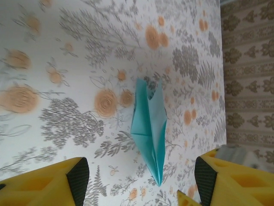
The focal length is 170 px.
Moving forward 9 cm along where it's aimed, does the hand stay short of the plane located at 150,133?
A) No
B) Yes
B) Yes
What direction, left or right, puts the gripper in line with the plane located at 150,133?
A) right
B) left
A) right
